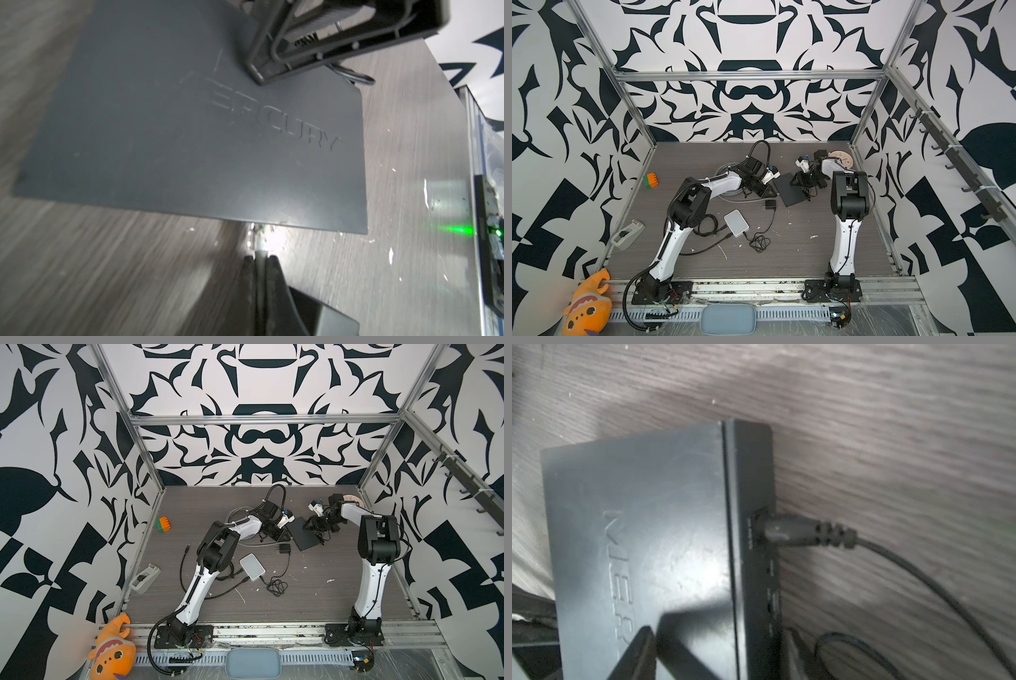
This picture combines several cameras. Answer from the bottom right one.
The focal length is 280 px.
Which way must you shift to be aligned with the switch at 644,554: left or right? Left
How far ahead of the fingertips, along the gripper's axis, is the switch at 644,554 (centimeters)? Around 1.1 cm
